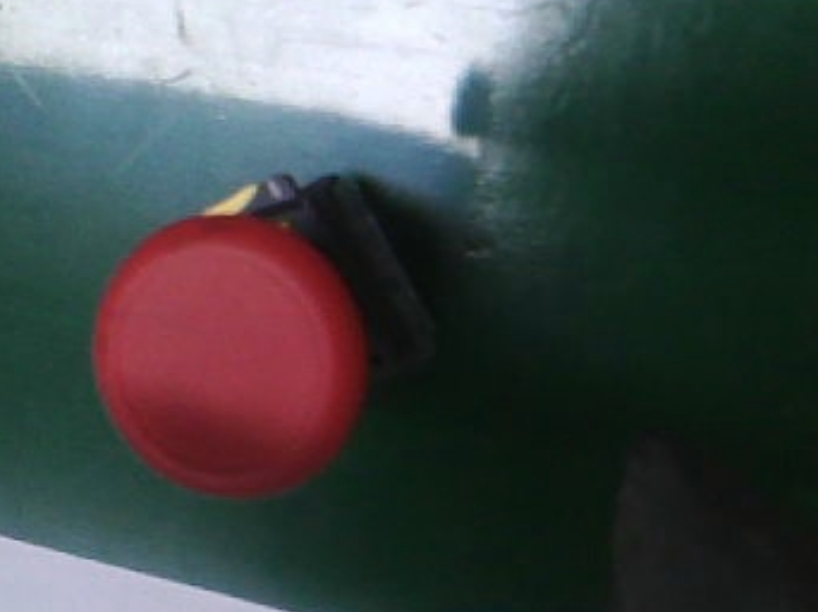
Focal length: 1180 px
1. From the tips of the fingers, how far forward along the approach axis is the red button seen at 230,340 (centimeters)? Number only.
4.7
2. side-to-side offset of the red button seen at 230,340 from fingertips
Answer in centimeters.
0.4 left
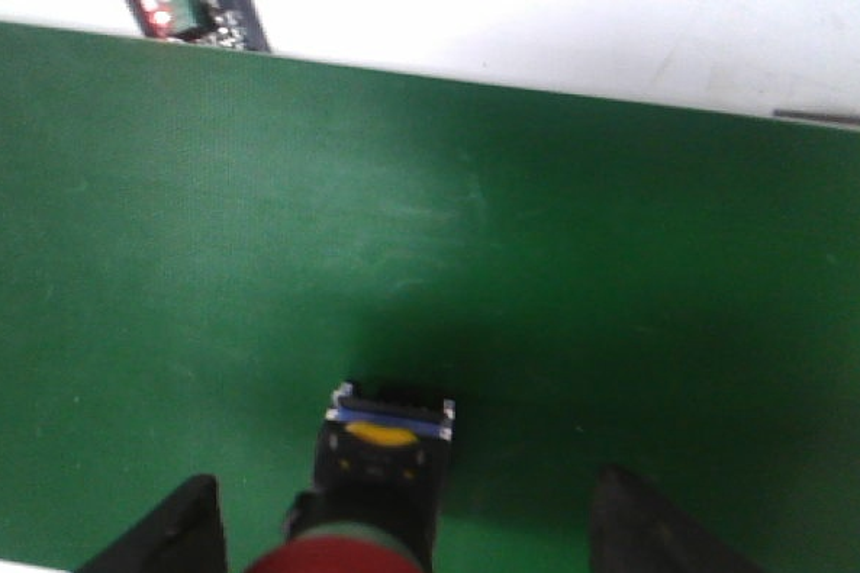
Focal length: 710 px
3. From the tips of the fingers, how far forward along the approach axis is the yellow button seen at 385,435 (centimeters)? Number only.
3.3
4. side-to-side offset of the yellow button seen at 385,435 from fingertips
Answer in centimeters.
0.7 left
